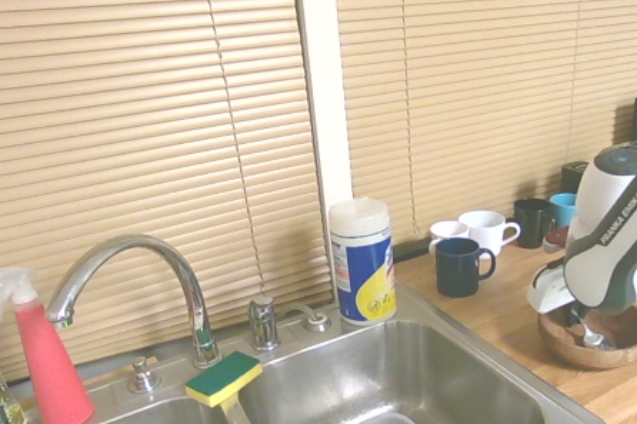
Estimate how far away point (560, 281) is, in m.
0.814
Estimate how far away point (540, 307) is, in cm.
84.1
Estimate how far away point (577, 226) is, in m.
0.781
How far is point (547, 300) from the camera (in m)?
0.834
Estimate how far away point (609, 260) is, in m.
0.629
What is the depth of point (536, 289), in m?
0.834
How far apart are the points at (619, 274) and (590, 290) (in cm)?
4.5
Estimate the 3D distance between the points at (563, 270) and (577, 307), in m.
0.118
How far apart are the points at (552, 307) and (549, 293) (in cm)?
4.3
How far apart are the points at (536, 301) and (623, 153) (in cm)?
24.9
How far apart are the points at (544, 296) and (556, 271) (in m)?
0.039
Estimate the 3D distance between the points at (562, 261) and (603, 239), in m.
0.185
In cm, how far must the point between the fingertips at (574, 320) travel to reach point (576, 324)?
1.5
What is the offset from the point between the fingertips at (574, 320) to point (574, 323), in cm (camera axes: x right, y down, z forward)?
-0.6, 0.2, -1.7
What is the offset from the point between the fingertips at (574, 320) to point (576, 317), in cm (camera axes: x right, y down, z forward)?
-0.9, -0.9, -3.2
